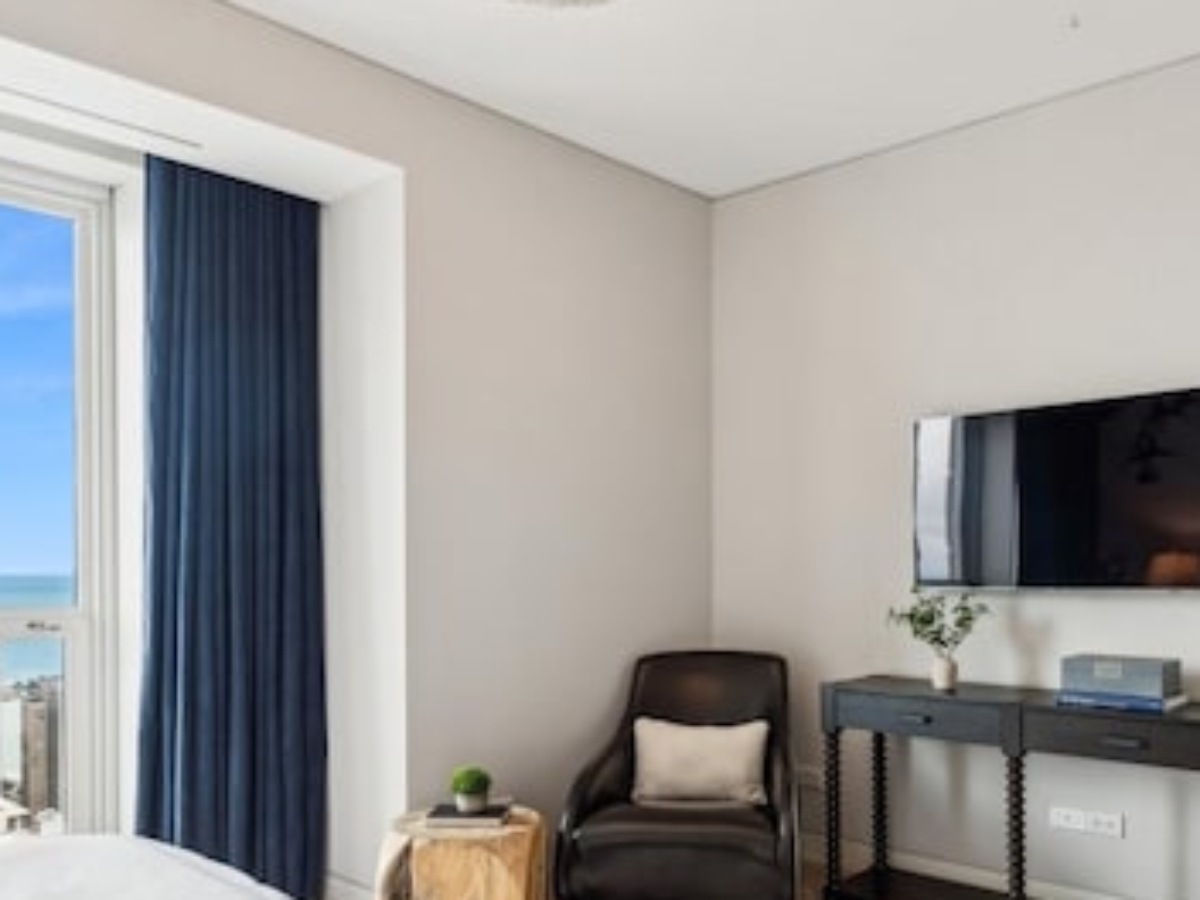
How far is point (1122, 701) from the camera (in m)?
3.048
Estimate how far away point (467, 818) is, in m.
3.117
